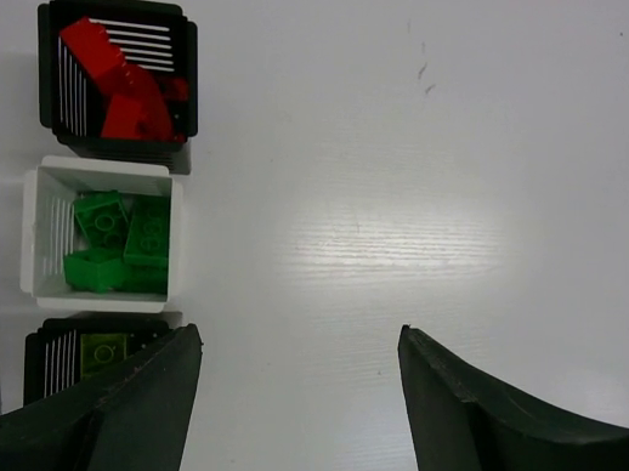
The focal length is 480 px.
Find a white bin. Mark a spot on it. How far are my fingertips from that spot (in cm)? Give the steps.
Where the fingertips would meet: pixel (297, 337), depth ≈ 14.9 cm
White bin: pixel (60, 180), depth ≈ 29.9 cm
Forward = object depth − fingertip depth = 29.9 − 14.9 = 15.0 cm
Right of the fingertips ≈ -15.7 cm
Down from the fingertips ≈ -8.1 cm
Distance = √(forward² + right² + down²) = √(15.0² + (-15.7)² + (-8.1)²) = 23.2 cm
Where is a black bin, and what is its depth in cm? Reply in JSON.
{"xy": [153, 34], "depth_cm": 29.5}
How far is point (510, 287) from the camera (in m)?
0.45
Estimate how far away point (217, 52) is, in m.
0.38
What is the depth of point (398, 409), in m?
0.43
